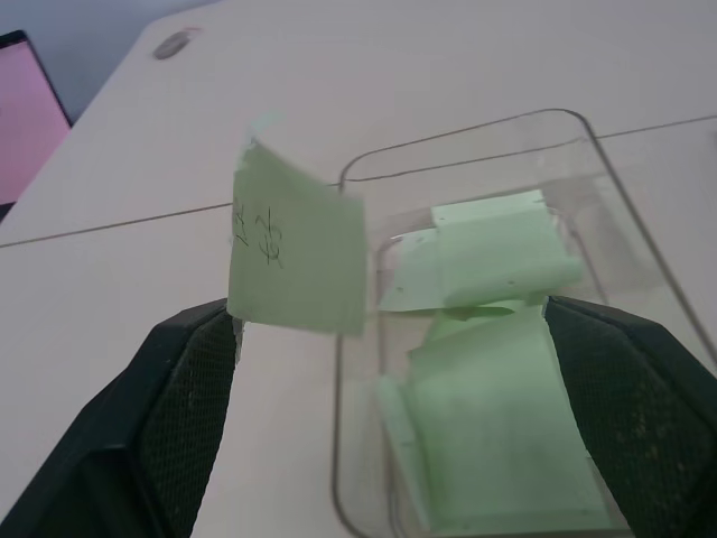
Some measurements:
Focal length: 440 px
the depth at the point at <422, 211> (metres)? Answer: 0.247 metres
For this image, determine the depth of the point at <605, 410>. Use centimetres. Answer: 7.8 centimetres
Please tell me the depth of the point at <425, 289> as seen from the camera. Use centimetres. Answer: 20.4 centimetres
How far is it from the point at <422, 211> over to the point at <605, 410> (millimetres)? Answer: 179 millimetres
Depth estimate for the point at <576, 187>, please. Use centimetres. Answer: 22.8 centimetres
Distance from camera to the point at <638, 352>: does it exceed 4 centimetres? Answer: yes
